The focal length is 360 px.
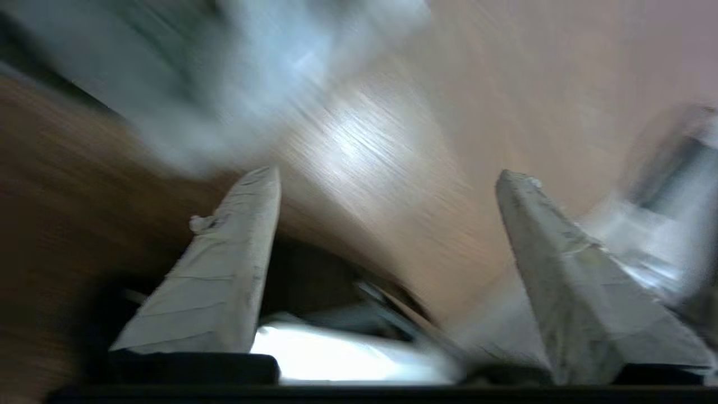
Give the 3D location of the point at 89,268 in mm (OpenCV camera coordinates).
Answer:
(-396, 95, 522)

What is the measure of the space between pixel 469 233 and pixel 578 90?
36.8 centimetres

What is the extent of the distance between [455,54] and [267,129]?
313 mm

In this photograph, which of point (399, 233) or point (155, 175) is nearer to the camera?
point (155, 175)

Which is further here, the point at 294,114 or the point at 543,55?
the point at 543,55

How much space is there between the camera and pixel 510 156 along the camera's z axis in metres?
0.74

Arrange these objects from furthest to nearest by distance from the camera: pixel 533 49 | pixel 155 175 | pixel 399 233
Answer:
1. pixel 399 233
2. pixel 533 49
3. pixel 155 175

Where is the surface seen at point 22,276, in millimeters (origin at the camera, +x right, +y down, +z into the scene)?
(-463, 100, 490)

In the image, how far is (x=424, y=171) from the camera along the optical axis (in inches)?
26.58

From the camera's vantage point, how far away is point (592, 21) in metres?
0.63

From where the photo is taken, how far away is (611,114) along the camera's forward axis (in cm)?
78.5

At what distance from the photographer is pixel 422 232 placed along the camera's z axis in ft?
2.53

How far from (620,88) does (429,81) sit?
0.48 meters

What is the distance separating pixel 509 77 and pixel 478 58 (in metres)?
0.08

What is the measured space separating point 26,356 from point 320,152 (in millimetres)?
562

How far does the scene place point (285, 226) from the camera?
621mm

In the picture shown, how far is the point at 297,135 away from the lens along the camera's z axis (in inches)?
21.15

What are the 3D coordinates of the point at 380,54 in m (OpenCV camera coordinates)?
(0.028, -0.214, 0.518)

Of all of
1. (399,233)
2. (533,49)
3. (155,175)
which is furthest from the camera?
(399,233)

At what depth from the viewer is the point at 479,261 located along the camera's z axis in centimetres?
89.8

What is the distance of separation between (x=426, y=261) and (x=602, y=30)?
22.27 inches

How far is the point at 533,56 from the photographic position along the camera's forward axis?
2.053 ft
